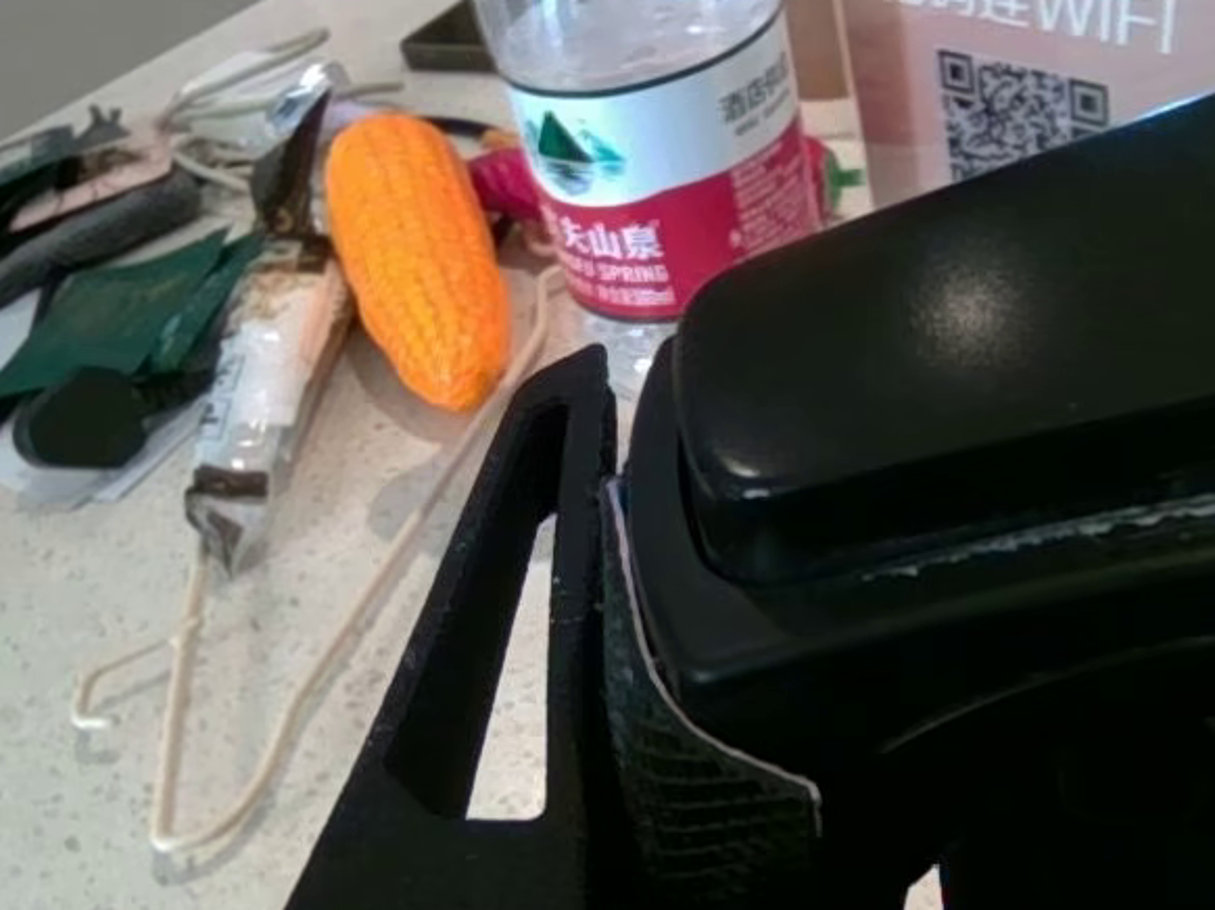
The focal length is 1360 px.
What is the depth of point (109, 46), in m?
1.75
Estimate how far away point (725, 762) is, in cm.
8.1
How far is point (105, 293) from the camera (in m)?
0.49
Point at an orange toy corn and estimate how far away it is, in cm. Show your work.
Pixel: (406, 216)
Opposite edges: (353, 287), (488, 238)
Size in the image = sqrt((488 - 353)^2 + (287 - 238)^2) = 144 px
Actual size ≈ 4.4 cm
Depth = focal length * actual size / size in the image = 1360 * 4.4 / 144 = 41.6 cm
